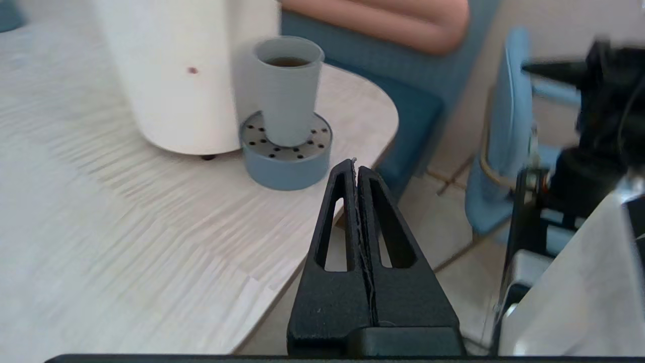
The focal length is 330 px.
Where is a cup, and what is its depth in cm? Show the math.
Position in the image: (289, 57)
Edges: (274, 143), (292, 36)
Span in the image = √((292 − 274)² + (143 − 36)²) = 109 px
Real span ≈ 12.7 cm
Depth = focal length × real span ÷ span in the image = 330 × 12.7 ÷ 109 = 38.4 cm
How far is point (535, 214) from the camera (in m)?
0.517
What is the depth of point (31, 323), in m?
0.289
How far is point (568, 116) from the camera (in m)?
1.114
